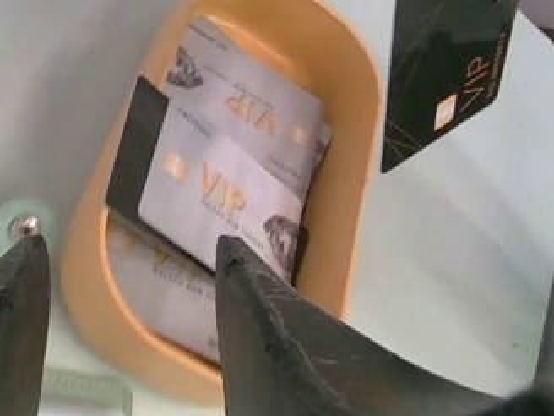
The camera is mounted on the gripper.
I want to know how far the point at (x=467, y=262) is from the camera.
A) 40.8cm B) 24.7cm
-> A
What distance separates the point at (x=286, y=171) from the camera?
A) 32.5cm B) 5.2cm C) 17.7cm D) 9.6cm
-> A
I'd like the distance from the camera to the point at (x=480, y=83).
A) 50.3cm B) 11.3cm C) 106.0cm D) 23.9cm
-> D
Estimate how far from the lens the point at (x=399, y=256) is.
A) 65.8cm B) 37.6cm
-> B
